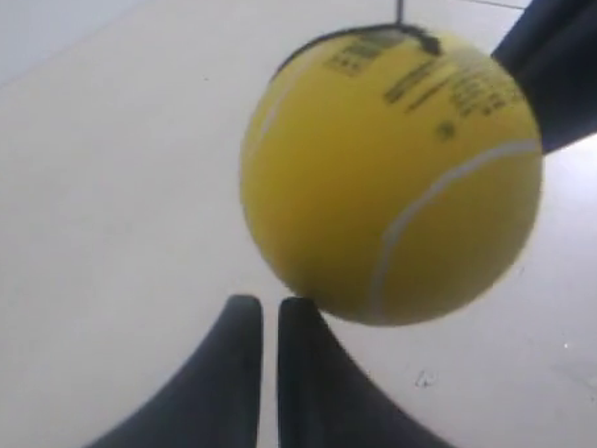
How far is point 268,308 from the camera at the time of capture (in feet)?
0.353

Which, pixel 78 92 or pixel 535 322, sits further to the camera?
pixel 78 92

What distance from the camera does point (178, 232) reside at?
464 mm

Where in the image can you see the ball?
(390, 177)

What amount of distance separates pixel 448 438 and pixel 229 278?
0.167 meters

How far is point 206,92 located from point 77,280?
0.820ft

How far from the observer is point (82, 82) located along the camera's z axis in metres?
0.641

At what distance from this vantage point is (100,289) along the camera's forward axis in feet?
1.400

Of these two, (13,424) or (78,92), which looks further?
(78,92)

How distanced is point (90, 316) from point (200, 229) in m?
0.099

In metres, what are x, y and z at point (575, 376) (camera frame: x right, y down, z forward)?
(0.150, 0.082, 0.364)

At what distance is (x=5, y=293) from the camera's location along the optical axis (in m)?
0.427

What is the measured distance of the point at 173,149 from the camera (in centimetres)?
54.4

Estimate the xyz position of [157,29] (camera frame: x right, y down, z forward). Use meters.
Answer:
(-0.161, -0.221, 0.726)

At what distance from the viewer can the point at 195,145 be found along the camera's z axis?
0.547 m

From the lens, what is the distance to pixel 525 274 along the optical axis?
1.380ft

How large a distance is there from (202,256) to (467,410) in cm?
19.6

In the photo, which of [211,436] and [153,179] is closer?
[211,436]
